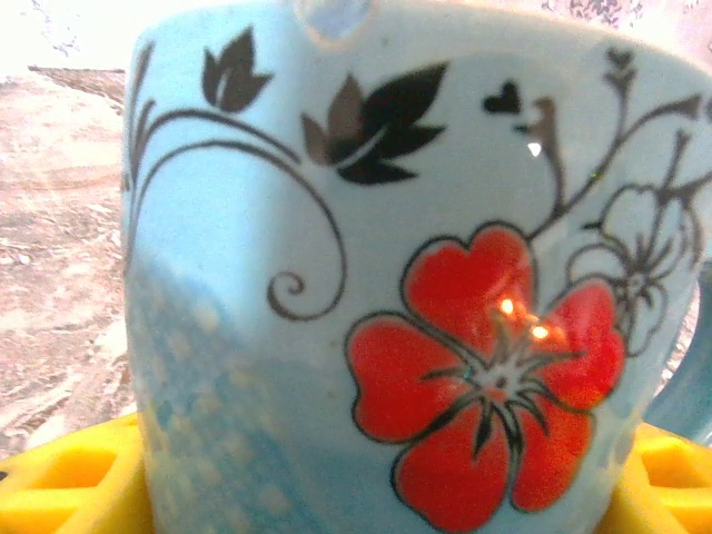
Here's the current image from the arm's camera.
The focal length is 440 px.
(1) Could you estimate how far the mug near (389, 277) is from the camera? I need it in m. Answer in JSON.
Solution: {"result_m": 0.05}
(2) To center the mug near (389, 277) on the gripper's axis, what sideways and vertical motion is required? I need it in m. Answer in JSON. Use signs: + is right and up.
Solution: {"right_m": 0.00, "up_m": 0.05}
